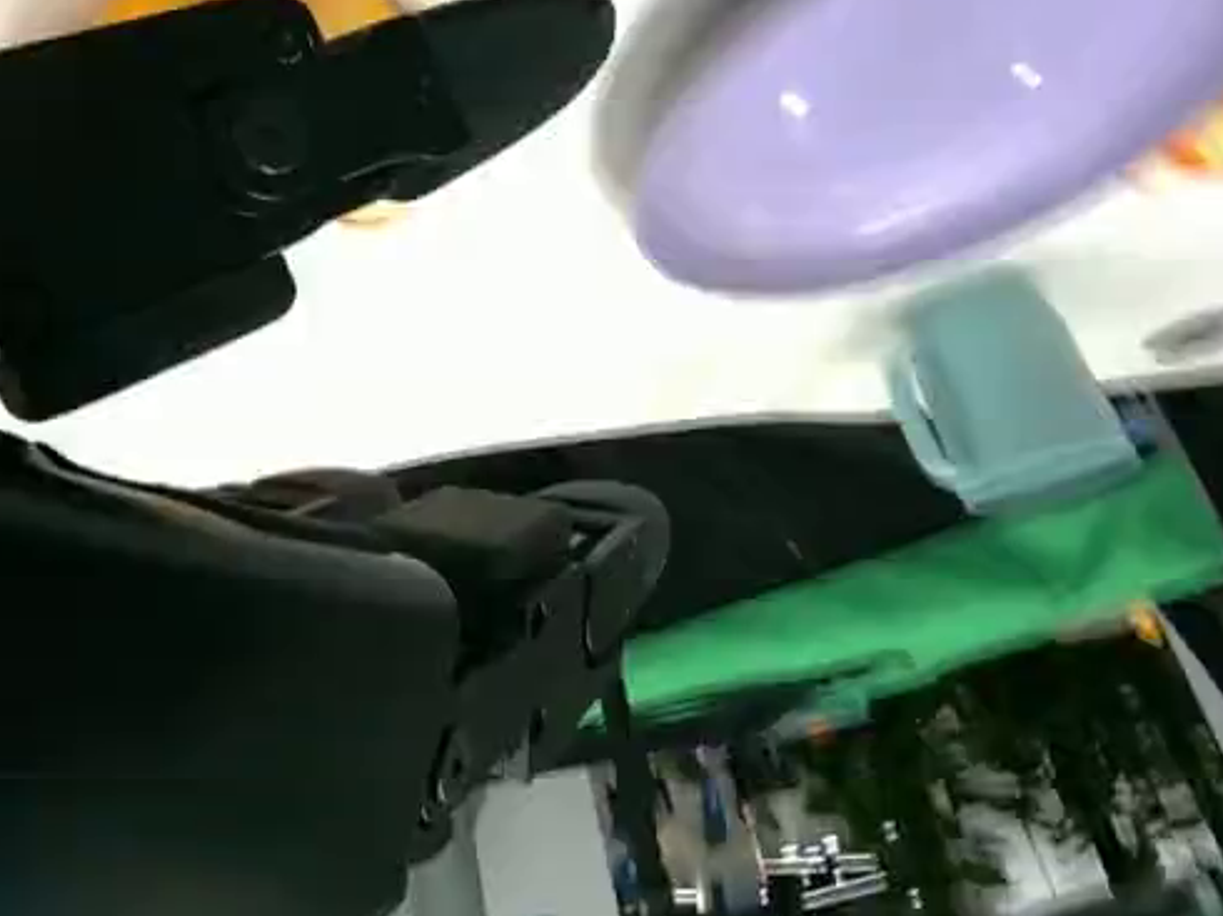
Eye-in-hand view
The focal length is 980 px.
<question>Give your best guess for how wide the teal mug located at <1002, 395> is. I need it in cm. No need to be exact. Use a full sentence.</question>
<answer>A gripper closing on the teal mug located at <1002, 395> needs an opening of about 9 centimetres.</answer>
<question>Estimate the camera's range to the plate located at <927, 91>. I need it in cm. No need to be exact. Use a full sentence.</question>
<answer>From the lens, the plate located at <927, 91> is about 31 centimetres away.</answer>
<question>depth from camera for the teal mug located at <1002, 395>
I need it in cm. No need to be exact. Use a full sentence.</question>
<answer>The teal mug located at <1002, 395> sits 45 centimetres from the camera.</answer>
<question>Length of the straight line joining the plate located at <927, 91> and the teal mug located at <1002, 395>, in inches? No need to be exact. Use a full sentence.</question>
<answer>The real-world distance between the plate located at <927, 91> and the teal mug located at <1002, 395> is approximately 8 inches.</answer>
